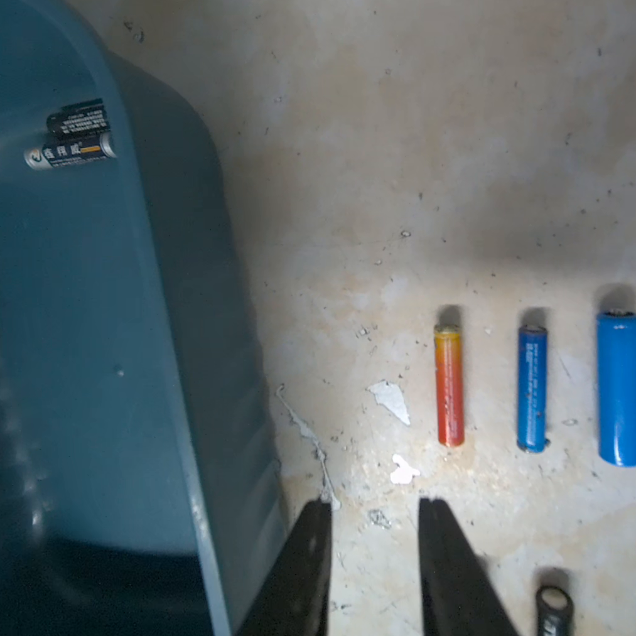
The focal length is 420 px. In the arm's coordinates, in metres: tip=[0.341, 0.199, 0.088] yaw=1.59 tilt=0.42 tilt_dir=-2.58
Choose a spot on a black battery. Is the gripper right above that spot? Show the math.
Black battery: at (554, 627)
Spot straight below the gripper: (399, 399)
Offset right in the image: about 0.061 m
Offset up in the image: about -0.073 m
Image right, in the arm's axes = (cos(yaw), sin(yaw)) = (cos(1.59), sin(1.59)) = (-0.019, 1.000)
Image up, in the arm's axes = (-sin(yaw), cos(yaw)) = (-1.000, -0.019)
Move = offset right * image right + offset up * image up = 0.061 * (-0.019, 1.000) + (-0.073) * (-1.000, -0.019) = (0.072, 0.062) m
Target = tip + move = (0.341, 0.199) + (0.072, 0.062) = (0.413, 0.261) m
Length of the move = sqrt(0.072^2 + 0.062^2) = 0.095 m
Lined up (within 0.02 m)? 0.095 >= 0.02, so no
